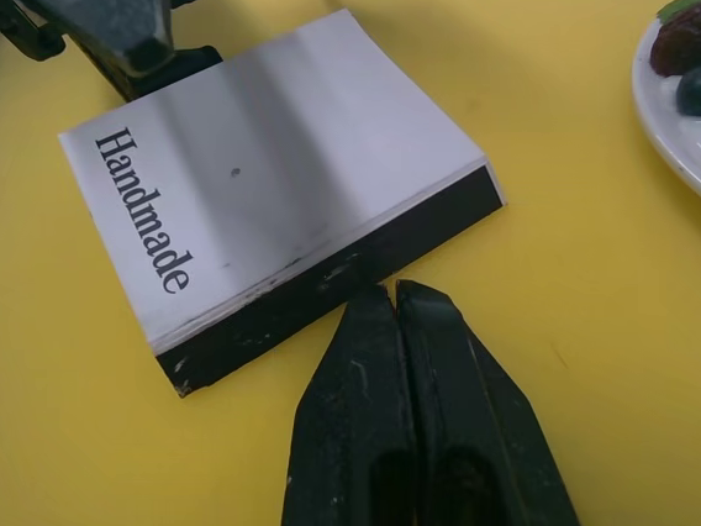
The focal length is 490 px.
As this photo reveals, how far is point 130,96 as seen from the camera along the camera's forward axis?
0.136 m

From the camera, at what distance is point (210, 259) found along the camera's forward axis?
0.327 ft

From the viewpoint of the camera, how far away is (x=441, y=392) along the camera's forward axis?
0.066 m

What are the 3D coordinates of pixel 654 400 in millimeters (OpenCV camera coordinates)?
(52, 24, 83)

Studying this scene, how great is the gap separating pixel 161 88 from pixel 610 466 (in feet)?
0.441

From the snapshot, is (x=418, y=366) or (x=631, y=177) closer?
(x=418, y=366)

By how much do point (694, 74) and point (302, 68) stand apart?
0.093 metres

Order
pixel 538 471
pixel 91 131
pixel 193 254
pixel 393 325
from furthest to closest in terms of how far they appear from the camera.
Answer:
pixel 91 131
pixel 193 254
pixel 393 325
pixel 538 471

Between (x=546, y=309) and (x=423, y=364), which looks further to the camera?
(x=546, y=309)

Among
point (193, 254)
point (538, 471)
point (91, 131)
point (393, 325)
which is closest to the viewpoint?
point (538, 471)

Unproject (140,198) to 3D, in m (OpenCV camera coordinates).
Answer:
(-0.048, -0.015, 0.109)

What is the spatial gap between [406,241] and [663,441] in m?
0.057

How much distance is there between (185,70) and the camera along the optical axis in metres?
0.134

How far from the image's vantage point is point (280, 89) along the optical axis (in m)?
0.124

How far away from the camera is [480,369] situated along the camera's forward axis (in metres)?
0.072

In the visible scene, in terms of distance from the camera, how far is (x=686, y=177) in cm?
9.7

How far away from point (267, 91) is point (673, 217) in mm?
100

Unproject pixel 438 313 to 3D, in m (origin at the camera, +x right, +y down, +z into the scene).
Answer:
(0.015, 0.009, 0.082)

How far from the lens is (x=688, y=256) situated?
0.096 meters

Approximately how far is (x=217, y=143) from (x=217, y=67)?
0.030 meters

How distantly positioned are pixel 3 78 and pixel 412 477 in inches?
7.85

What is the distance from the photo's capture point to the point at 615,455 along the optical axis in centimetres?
7.8
